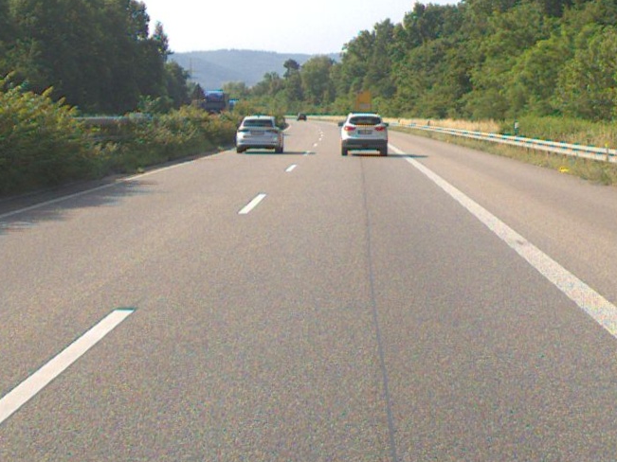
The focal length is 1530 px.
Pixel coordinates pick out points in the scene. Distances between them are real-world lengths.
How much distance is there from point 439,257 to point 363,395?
833cm

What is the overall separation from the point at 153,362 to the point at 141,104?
43.9 meters

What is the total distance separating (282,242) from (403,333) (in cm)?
785

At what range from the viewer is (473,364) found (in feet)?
31.2

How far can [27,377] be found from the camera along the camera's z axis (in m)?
9.21

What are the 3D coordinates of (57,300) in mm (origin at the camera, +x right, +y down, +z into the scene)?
(-2080, 541, 12952)

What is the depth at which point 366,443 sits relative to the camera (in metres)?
7.29

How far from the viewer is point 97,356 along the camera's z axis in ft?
32.5

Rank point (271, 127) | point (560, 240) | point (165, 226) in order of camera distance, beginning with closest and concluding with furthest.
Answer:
point (560, 240), point (165, 226), point (271, 127)

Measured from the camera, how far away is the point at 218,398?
27.8ft

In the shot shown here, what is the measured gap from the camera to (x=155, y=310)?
1222 cm

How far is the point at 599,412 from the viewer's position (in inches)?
317

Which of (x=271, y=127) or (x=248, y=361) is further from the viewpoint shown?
(x=271, y=127)

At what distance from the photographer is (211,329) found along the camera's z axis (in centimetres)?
1125

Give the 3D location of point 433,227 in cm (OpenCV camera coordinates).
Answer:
(173, -4, 2115)

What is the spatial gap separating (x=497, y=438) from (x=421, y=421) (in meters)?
0.50

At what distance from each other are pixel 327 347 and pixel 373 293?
10.6 feet

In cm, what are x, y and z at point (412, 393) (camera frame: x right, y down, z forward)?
(58, 86, 856)

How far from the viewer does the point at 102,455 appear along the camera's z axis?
7131mm

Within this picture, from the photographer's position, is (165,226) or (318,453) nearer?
(318,453)

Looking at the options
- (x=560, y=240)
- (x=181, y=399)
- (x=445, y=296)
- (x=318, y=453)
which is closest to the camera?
(x=318, y=453)

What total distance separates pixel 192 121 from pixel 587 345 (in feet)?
177
